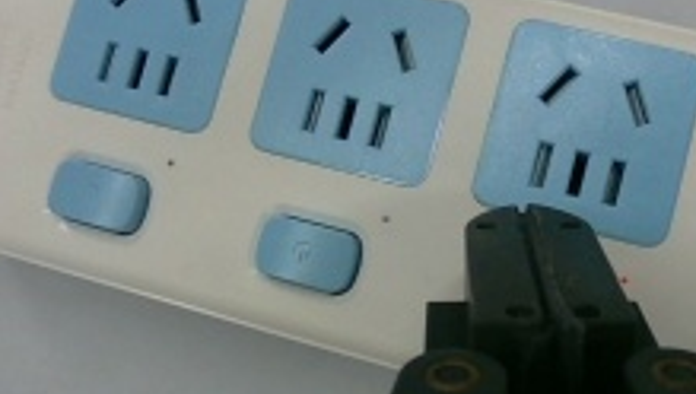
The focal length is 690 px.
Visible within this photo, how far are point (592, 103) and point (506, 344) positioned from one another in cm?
5.8

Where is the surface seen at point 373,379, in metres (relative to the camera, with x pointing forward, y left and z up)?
(0.150, -0.006, -0.040)

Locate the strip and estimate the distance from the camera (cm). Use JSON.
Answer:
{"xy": [319, 122], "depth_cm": 12.9}

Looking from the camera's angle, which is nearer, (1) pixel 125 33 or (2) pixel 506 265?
(2) pixel 506 265

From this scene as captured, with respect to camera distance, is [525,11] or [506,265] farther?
[525,11]

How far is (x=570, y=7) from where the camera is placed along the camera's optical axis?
11.9 centimetres

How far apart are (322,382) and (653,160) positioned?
8.5cm

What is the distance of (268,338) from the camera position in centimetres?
15.8

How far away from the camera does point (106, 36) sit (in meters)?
0.143

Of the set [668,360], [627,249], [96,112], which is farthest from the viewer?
[96,112]

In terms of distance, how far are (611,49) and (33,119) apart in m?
0.110

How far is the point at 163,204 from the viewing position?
135 mm

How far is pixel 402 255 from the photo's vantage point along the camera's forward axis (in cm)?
12.1

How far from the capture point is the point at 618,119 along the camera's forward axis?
0.373 feet

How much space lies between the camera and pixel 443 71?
12.3 centimetres

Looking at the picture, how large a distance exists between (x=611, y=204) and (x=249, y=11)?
2.99 inches

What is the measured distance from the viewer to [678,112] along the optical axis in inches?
4.37

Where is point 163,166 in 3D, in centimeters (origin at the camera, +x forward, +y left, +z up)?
(13.6, 3.3, 0.5)
